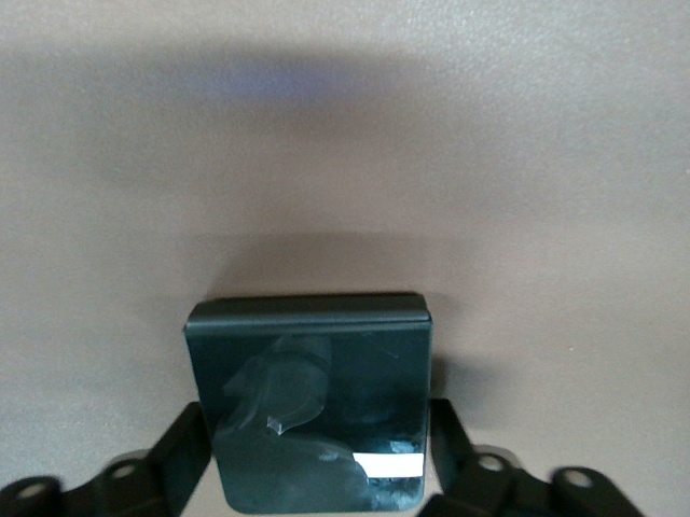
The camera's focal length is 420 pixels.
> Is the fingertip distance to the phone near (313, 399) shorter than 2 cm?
no
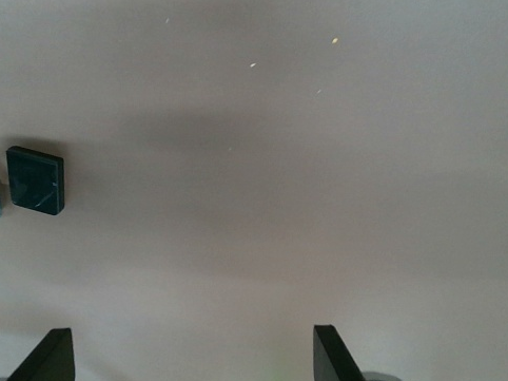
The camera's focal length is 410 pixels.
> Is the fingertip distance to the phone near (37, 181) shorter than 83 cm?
yes
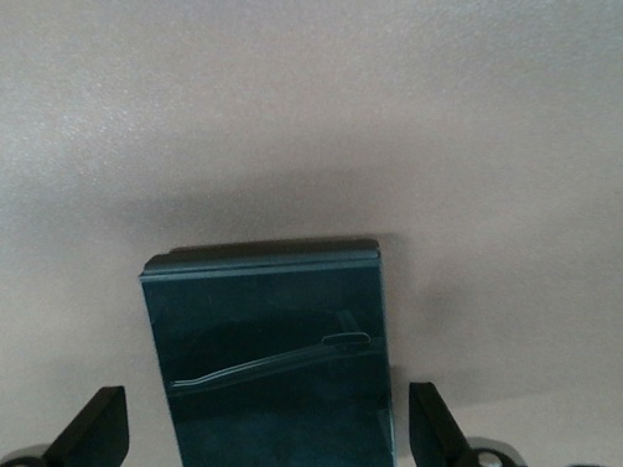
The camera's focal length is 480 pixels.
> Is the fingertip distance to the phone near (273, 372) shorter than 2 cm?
no
